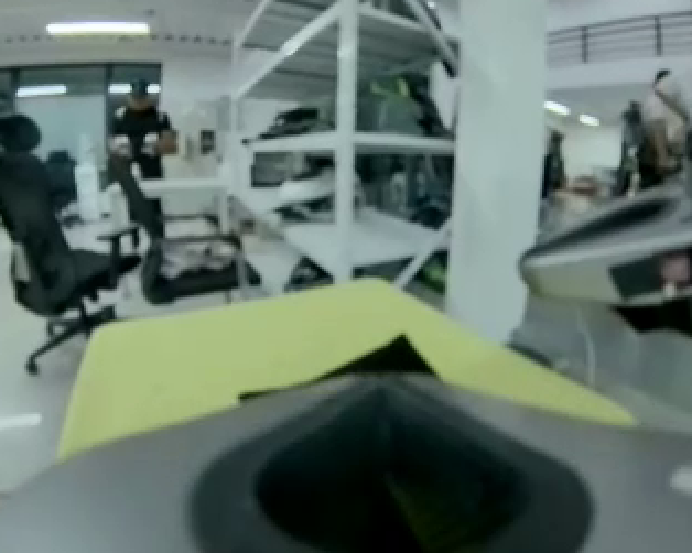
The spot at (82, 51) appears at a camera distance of 371.5 cm.
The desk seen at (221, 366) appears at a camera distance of 50.1 cm.
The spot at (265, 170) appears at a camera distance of 498.6 cm.
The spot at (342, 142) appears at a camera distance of 92.0 cm.
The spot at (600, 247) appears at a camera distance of 13.7 cm.
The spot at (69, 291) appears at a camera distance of 120.4 cm.
